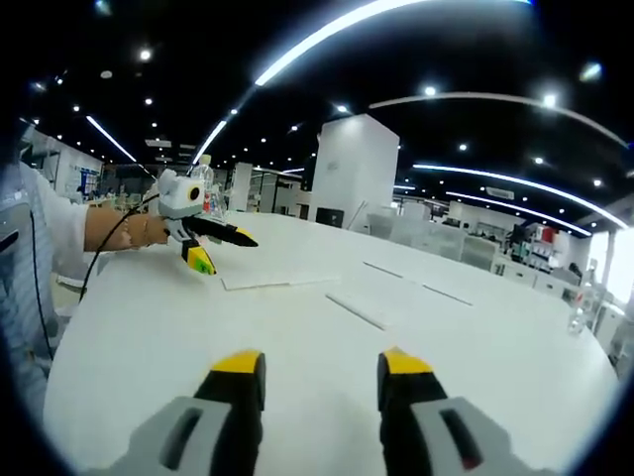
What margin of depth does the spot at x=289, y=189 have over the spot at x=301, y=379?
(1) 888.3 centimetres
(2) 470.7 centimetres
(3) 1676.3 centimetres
2

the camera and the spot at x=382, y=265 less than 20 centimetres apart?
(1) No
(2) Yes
1

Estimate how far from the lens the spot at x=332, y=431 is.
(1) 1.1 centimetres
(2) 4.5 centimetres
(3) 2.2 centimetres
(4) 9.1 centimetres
4

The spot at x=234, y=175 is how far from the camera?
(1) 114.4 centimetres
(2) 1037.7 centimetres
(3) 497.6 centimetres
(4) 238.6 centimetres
3

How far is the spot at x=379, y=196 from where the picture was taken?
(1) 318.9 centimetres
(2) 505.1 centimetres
1

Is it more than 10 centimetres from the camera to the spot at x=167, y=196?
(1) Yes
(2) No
1

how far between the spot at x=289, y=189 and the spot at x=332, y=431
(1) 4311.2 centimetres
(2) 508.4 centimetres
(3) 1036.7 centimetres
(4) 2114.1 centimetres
2

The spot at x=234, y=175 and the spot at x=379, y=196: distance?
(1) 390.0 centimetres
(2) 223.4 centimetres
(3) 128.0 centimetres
1

